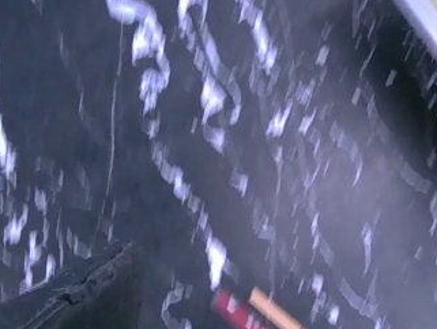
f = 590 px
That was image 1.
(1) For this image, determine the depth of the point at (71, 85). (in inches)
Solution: 16.6 inches
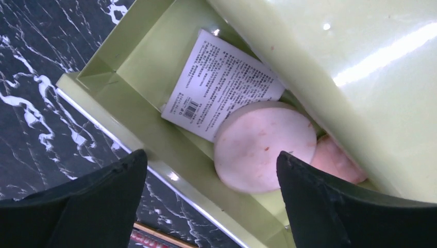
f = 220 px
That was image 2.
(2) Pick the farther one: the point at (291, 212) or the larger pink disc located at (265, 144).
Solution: The larger pink disc located at (265, 144)
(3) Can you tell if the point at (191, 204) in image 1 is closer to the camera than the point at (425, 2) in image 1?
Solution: No
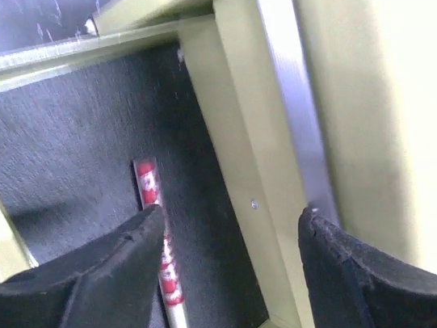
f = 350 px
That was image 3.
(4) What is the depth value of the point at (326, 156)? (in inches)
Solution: 4.9 inches
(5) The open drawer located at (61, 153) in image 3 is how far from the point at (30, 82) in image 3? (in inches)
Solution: 1.6 inches
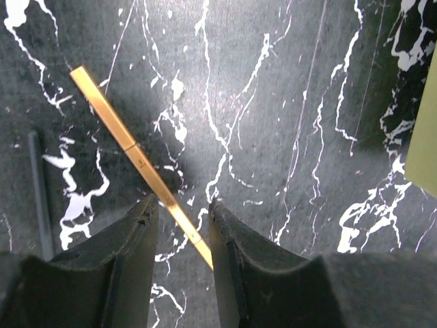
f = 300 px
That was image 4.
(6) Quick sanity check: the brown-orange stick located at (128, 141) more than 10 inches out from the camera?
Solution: No
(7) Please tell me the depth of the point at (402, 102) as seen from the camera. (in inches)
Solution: 7.5 inches
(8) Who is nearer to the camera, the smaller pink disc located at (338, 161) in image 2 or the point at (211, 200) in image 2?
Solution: The point at (211, 200) in image 2
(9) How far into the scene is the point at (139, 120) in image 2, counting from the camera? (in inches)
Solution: 6.6 inches
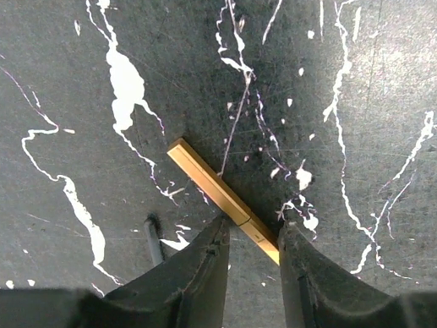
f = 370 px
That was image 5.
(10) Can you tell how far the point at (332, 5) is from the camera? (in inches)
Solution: 4.0 inches
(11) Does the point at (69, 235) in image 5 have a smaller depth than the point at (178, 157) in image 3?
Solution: Yes
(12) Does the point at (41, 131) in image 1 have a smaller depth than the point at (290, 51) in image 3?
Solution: No
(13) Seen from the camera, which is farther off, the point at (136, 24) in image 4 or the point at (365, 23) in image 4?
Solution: The point at (365, 23) in image 4
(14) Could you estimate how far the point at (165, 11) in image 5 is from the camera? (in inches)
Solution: 4.3 inches
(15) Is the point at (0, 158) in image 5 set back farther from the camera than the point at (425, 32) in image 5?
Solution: Yes
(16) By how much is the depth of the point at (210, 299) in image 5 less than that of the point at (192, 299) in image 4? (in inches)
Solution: 4.3 inches
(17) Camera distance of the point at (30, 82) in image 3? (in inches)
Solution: 7.4 inches
